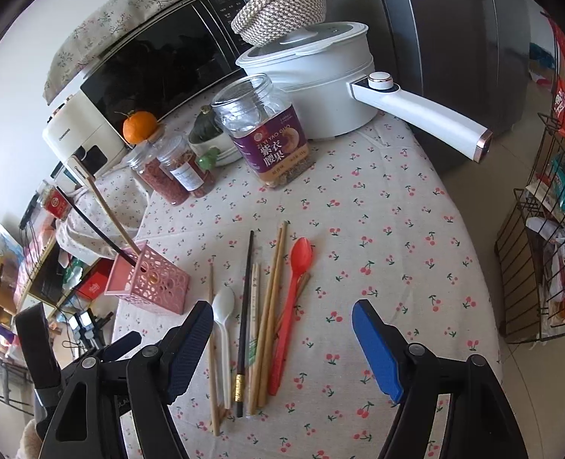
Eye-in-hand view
what depth is the microwave seen at (161, 64) at
(Unit: inches)
About 15.7 inches.
Who is nearer to the camera, the pink perforated basket seen at (150, 283) or the orange seen at (139, 126)?
The pink perforated basket.
Which is more close to camera, the spot at (181, 123) or the white electric pot seen at (320, 79)?
The white electric pot seen at (320, 79).
Give the depth of the red spoon seen at (294, 295) relative to the camera. (Unit: inches)
About 10.0 inches.
Compare the depth of the long handle seen at (422, 117) and the nut jar seen at (267, 128); which is closer to the camera?
The long handle.
the spot at (180, 280) vs the black chopstick seen at (245, 318), which is further away
The spot at (180, 280).
What's the depth to the white spoon seen at (224, 329) (inches)?
About 10.4 inches.
Report the depth value at the spot at (232, 204). (Unit: inches)
About 15.3 inches.
